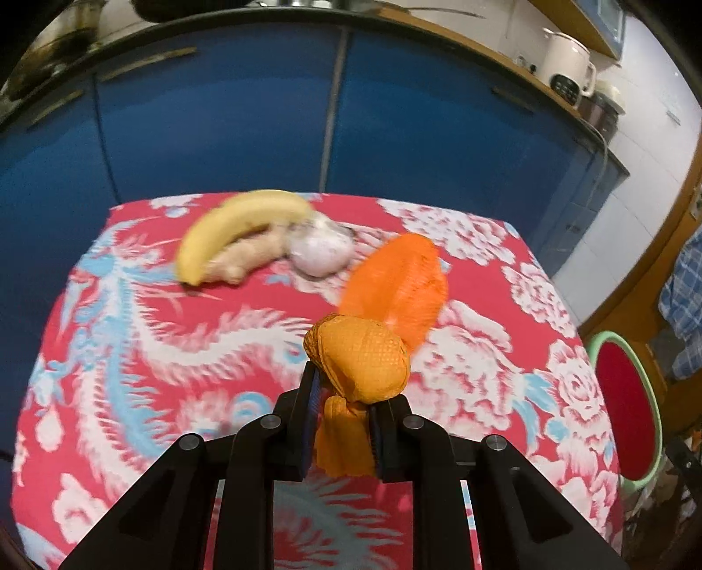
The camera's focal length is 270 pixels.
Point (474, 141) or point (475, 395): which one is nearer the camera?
Point (475, 395).

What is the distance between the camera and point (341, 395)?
9.7 centimetres.

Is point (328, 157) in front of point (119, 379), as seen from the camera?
No.

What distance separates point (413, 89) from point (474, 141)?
18.4 centimetres.

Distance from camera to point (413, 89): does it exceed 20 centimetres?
Yes.

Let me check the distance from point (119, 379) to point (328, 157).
42.8 centimetres.

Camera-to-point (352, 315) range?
17.3 centimetres.

